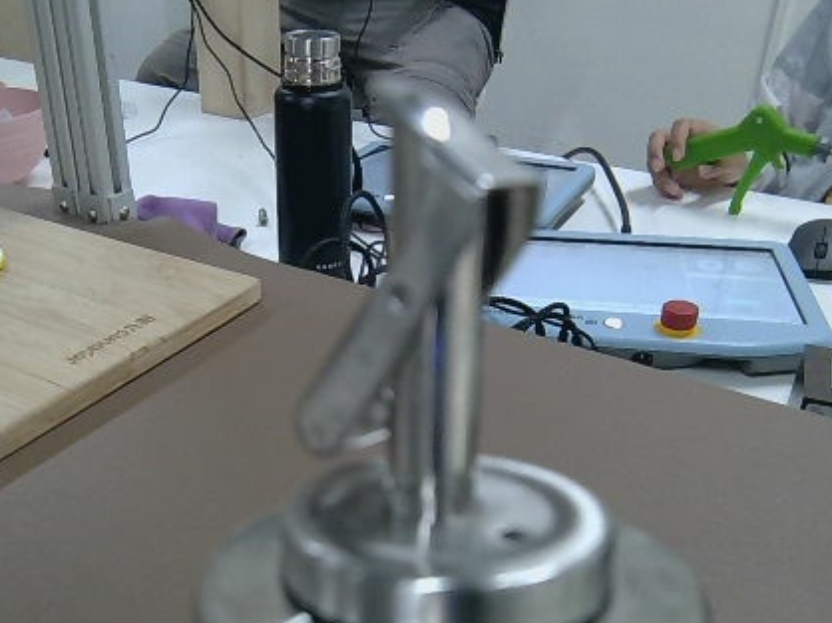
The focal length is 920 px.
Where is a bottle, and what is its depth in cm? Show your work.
Pixel: (311, 104)
Edge pixels: (275, 153), (351, 153)
Span in the image = 351 − 275 = 76 px
Physical span ≈ 6.8 cm
Depth = focal length × physical span / span in the image = 920 × 6.8 / 76 = 82.3 cm
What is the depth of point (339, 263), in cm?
87.2
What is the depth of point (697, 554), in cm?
40.9
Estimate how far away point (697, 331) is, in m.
0.734
